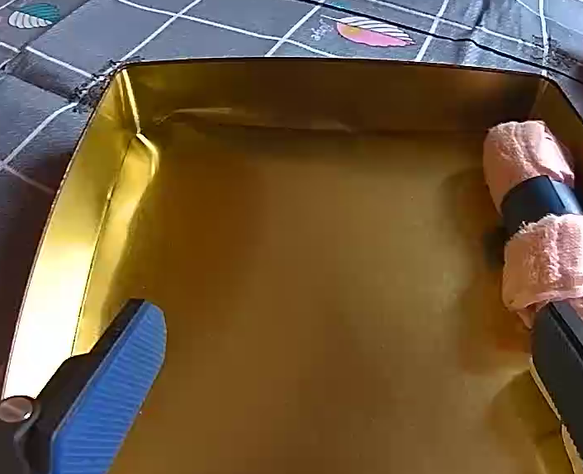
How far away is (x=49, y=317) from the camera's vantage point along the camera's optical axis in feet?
0.66

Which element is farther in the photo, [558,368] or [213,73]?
[213,73]

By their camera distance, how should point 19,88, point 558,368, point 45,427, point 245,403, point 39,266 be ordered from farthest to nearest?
point 19,88
point 245,403
point 39,266
point 558,368
point 45,427

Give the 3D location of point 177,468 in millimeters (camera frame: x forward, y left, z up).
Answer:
(196, 50, -99)

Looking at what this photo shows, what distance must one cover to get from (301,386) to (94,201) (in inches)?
5.62

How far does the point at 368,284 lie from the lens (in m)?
0.25

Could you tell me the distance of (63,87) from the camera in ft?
1.14

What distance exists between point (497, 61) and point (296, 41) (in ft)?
0.55

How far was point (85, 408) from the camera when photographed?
0.09 m

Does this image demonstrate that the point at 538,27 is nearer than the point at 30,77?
No

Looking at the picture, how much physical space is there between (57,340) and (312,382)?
0.12 meters

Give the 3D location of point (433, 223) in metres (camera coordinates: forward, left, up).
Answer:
(0.276, -0.079, 0.007)

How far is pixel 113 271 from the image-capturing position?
0.835 ft

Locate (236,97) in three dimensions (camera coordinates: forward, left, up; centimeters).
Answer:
(30.5, 3.5, 8.6)

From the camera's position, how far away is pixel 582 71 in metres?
0.38

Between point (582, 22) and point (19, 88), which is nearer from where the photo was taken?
point (19, 88)

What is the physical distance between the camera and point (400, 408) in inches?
8.40

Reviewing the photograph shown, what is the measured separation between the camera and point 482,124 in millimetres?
312

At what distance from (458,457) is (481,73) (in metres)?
0.22

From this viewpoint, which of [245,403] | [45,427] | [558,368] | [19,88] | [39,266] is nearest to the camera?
[45,427]

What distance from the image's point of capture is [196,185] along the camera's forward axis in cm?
29.0

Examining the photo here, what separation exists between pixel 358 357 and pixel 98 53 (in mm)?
309

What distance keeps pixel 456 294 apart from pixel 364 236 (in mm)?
58
